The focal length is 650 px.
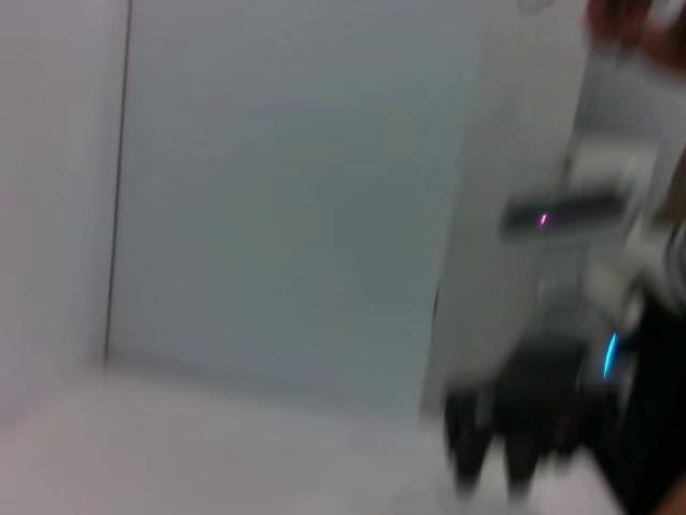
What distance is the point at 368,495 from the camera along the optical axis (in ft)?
2.05

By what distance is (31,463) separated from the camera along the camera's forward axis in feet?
1.95

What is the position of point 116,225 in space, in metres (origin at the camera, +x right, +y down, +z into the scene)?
(-0.266, -0.037, 0.774)

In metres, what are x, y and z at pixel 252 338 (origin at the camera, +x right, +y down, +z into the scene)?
(-0.108, 0.097, 0.783)

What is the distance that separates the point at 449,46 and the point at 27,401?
1.825ft

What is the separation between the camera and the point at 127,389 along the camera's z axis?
78.9 cm

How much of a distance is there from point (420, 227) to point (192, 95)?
0.29 metres

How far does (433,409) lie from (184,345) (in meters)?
0.31

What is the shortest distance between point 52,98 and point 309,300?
341mm

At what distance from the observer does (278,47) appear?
710mm

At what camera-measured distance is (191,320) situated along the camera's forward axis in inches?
30.97

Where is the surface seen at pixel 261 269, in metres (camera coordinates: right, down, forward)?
(-0.096, 0.015, 0.765)

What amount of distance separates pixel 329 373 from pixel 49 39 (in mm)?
456

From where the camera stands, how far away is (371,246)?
74.5 cm

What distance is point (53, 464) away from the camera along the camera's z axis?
0.60 m

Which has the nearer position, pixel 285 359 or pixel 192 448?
pixel 192 448

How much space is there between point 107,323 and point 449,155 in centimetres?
45.0

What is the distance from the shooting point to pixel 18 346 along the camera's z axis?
24.24 inches

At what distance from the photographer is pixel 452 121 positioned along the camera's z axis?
70.8 centimetres
